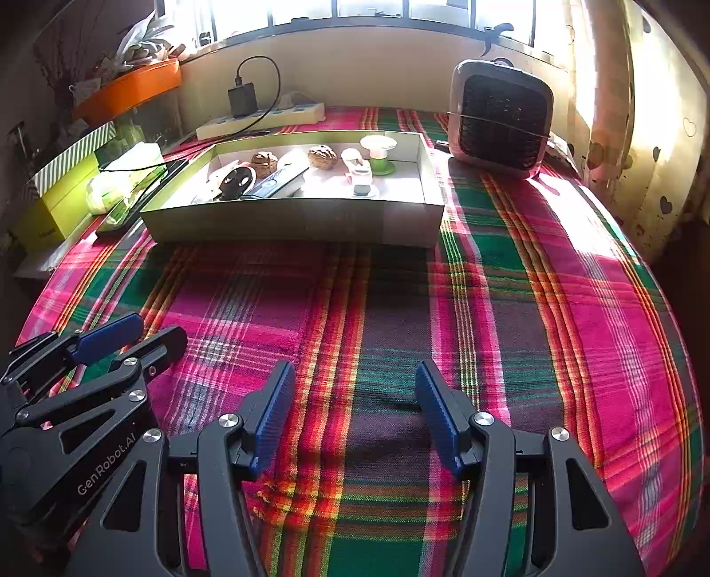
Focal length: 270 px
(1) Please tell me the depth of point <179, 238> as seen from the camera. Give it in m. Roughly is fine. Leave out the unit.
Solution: 0.19
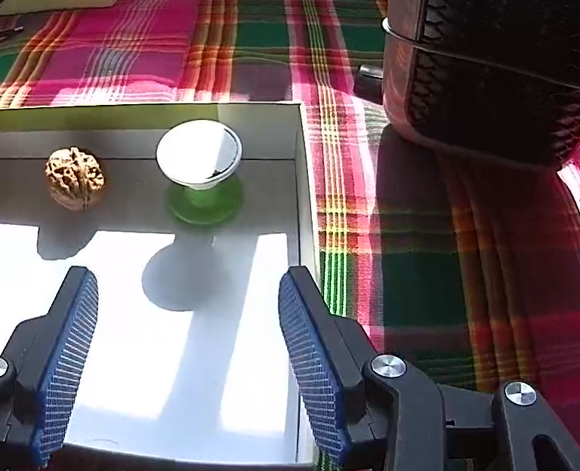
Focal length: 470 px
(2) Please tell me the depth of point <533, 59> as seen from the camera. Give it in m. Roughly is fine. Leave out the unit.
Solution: 0.17
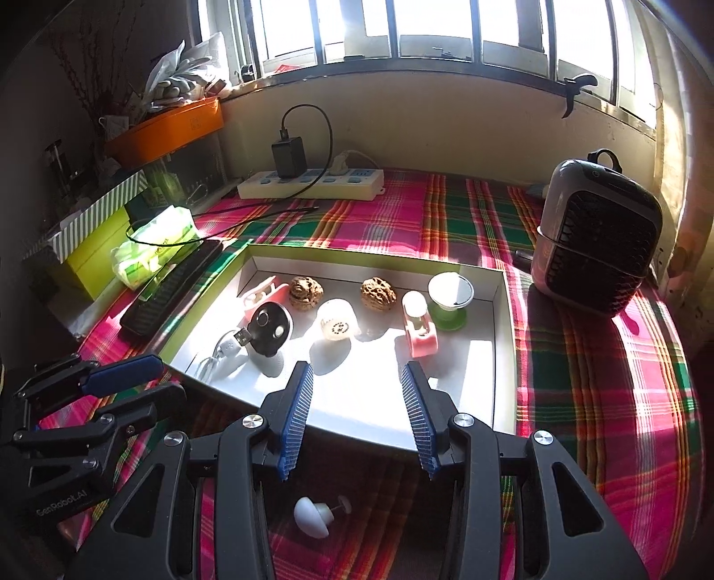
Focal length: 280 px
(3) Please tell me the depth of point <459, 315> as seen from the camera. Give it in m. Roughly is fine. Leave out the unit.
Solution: 0.20
